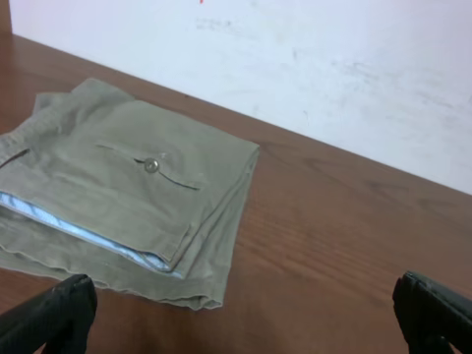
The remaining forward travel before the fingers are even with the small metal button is 249 mm.
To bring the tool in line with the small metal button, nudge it left.
